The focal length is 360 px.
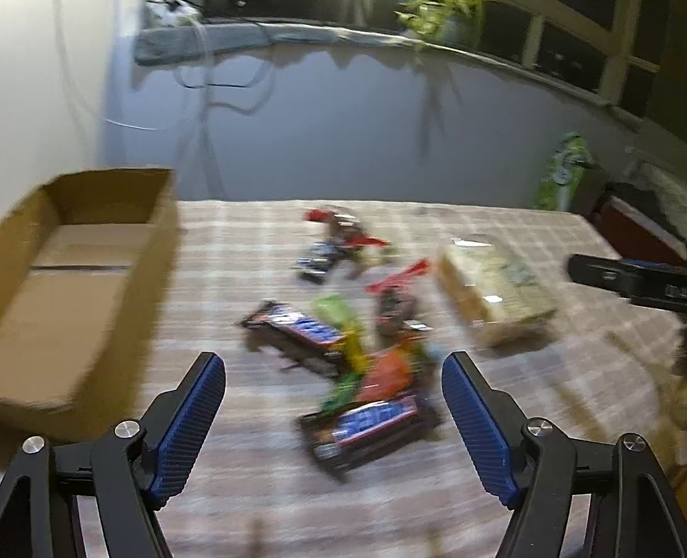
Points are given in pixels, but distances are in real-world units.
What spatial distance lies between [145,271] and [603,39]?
244.2 cm

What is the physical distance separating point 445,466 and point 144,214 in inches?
13.66

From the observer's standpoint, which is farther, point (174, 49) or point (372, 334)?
point (174, 49)

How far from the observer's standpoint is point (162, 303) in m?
0.26

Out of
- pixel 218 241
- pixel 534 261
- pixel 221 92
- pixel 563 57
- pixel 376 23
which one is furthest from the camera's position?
pixel 563 57

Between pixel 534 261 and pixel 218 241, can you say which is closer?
pixel 218 241

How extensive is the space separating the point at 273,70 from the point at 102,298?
58.9 cm

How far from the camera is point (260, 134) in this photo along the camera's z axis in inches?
28.04

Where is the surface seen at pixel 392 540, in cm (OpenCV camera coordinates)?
(2.7, 13.9, 14.9)

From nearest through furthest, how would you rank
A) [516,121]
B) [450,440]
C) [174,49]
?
[450,440] → [174,49] → [516,121]

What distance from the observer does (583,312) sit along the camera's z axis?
1.034 feet

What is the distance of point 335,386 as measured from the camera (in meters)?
0.23

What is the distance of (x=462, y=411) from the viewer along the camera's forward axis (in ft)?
0.32

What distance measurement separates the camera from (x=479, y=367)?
0.825 feet

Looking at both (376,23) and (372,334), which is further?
(376,23)

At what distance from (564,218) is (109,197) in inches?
24.49

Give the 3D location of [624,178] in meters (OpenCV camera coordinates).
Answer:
(1.075, -0.366, 1.002)

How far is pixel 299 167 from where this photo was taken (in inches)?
30.82

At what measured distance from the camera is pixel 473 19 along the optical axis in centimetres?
61.1

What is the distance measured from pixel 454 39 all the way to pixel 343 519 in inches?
34.03

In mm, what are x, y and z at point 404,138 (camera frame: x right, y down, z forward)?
(145, -330, 785)

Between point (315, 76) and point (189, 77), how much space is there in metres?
0.27

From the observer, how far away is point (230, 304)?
268 millimetres
